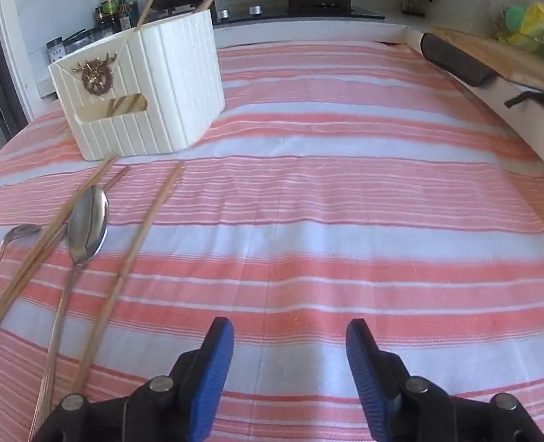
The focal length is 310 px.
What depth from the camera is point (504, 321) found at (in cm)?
12.8

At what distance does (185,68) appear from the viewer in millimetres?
252

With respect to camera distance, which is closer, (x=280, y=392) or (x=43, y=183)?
(x=280, y=392)

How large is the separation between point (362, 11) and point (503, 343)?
3.082 feet

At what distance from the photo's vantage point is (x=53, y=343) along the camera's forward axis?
146mm

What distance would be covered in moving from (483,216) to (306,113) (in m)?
0.203

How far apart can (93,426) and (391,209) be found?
7.86 inches

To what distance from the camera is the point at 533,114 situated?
22.0 cm

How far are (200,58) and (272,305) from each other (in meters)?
0.248

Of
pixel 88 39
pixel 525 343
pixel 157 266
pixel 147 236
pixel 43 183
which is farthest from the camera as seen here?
pixel 88 39

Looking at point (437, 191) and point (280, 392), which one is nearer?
point (280, 392)

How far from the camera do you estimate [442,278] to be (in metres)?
0.155

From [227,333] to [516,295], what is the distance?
0.534ft

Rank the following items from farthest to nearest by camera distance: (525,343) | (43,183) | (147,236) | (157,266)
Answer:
(43,183)
(147,236)
(157,266)
(525,343)

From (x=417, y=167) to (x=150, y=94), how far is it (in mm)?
236

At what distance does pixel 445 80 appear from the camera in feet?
1.349

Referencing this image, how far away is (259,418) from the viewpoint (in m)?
0.115

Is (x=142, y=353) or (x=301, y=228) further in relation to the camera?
(x=301, y=228)

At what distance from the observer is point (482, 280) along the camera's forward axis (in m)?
0.149

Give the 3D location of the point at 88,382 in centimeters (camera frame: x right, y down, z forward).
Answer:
(-10.0, 8.4, 12.9)

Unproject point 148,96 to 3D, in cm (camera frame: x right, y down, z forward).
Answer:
(-11.0, -11.2, 24.6)

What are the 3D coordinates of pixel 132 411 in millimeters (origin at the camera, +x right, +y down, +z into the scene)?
(-35, 46, 61)

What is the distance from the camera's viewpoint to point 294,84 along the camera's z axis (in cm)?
38.4
